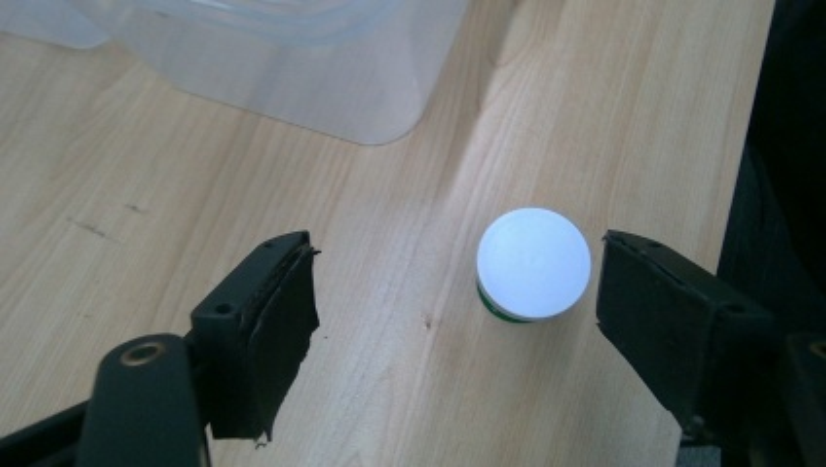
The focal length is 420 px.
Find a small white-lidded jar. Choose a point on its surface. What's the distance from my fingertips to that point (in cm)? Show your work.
Where the fingertips would meet: pixel (449, 261), depth ≈ 11.4 cm
Small white-lidded jar: pixel (532, 263), depth ≈ 15.1 cm
Forward = object depth − fingertip depth = 15.1 − 11.4 = 3.7 cm
Right of the fingertips ≈ 3.3 cm
Down from the fingertips ≈ 0.3 cm
Distance = √(forward² + right² + down²) = √(3.7² + 3.3² + 0.3²) = 5.0 cm
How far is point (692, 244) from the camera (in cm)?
19.6
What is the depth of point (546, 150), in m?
0.217
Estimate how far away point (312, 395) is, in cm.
20.3
